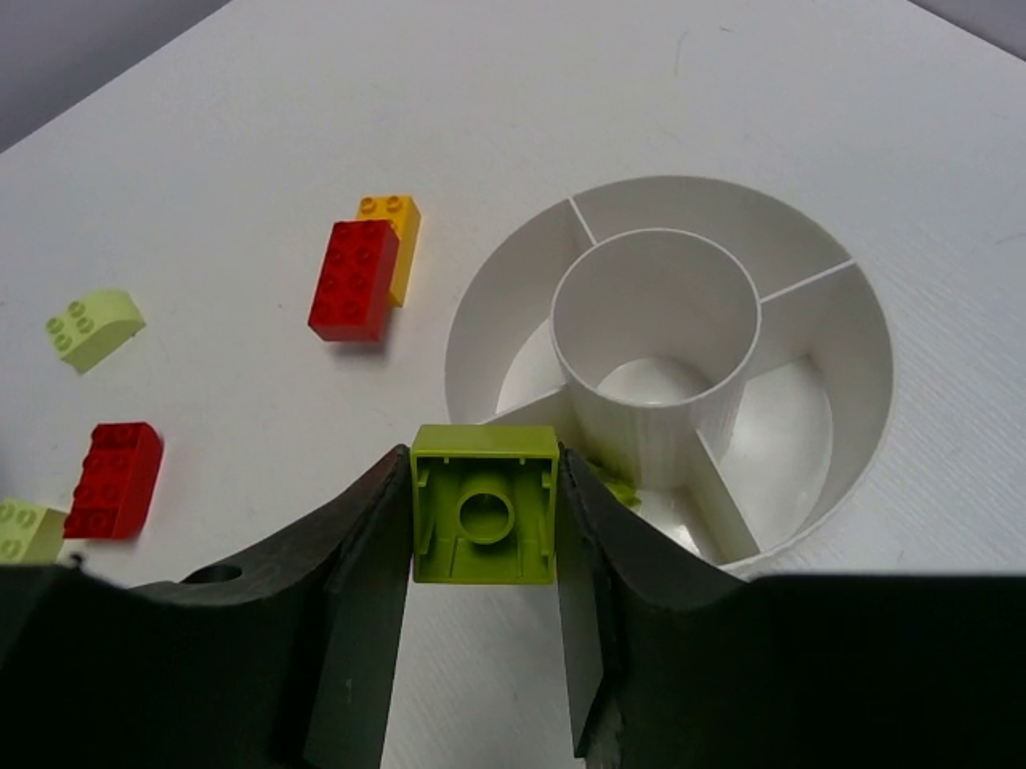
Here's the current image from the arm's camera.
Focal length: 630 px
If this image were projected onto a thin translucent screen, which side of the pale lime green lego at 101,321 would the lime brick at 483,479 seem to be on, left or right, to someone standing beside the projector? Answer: right
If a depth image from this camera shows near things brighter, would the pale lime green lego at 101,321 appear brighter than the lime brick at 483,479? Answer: no
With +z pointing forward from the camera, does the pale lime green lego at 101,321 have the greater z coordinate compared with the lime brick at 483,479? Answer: yes
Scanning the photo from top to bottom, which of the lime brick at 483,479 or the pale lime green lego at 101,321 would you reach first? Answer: the pale lime green lego
